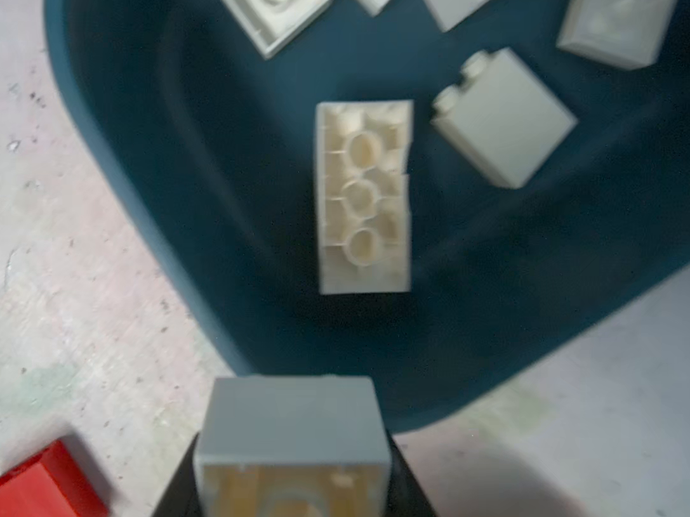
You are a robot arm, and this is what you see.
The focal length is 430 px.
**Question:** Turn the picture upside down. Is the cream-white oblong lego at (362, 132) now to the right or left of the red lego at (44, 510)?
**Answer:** left

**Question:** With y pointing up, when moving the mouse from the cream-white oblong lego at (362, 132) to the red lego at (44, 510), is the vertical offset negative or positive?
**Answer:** negative

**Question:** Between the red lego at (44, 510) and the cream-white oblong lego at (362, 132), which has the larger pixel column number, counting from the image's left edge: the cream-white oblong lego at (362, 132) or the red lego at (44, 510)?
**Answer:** the cream-white oblong lego

